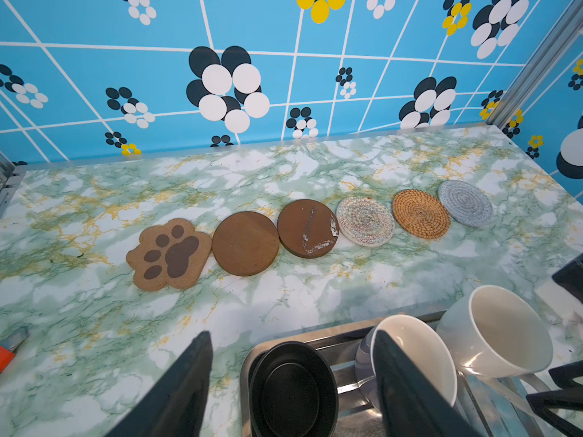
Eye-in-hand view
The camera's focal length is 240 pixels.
Ranking the grey spiral disc near 466,203 and the point at 76,368 by distance from the camera, which comes out farther?
Answer:
The grey spiral disc near 466,203
For this image, is the camera closer to the table near 78,303 or not, when compared with the black mug near 291,390? Return a boolean.
Answer:
False
ok so the point at 409,191 and the point at 523,319, which one is further away from the camera in this shot
Answer:
The point at 409,191
What's the depth of the point at 59,154 in this frame in m?
Answer:
0.51m
How far off is the grey spiral disc near 466,203 from the black mug near 291,390 in m?
Answer:
0.45m
I want to know how far the table near 78,303 is from the point at 359,37. Measure in m.
Answer:
0.63m
Along the viewing direction, how far away is the point at 83,276 in m?
Answer:
0.37m
